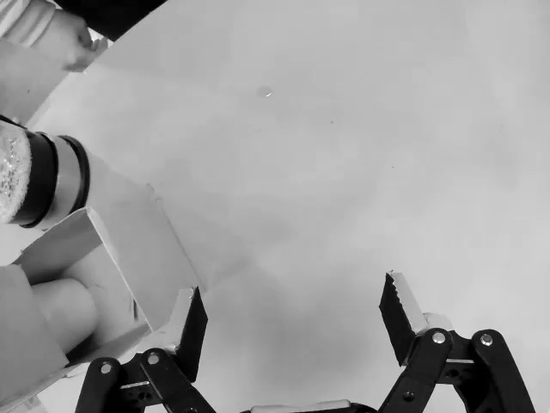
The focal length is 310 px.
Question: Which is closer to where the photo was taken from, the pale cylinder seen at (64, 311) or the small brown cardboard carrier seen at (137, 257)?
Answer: small brown cardboard carrier

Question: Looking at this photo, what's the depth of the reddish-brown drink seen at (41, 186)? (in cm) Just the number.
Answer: 21.3

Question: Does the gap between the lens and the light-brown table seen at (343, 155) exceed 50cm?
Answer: nope

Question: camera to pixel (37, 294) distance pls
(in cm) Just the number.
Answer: 19.0

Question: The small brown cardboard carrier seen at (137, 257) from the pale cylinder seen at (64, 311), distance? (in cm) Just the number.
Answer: 11.1

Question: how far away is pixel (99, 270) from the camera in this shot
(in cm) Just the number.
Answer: 26.2

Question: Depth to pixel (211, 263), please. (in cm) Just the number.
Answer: 24.7

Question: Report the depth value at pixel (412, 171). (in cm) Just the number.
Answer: 22.8

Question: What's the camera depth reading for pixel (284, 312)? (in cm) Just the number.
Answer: 23.7

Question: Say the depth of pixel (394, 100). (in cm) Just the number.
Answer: 23.2

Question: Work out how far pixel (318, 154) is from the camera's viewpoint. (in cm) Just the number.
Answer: 23.9

